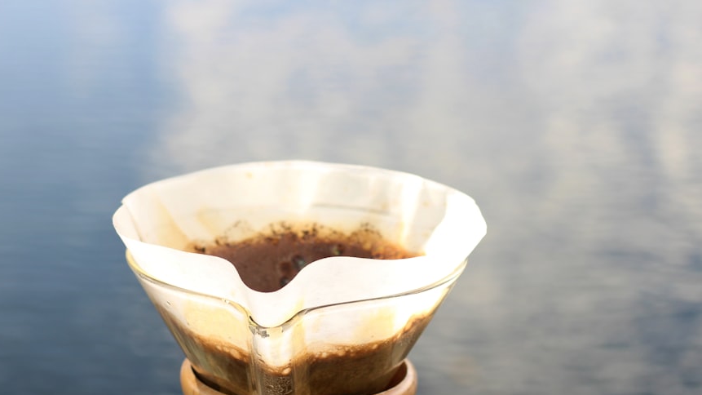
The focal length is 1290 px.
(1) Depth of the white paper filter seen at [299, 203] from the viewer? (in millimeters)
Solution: 553
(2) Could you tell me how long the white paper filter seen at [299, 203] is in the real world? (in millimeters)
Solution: 152
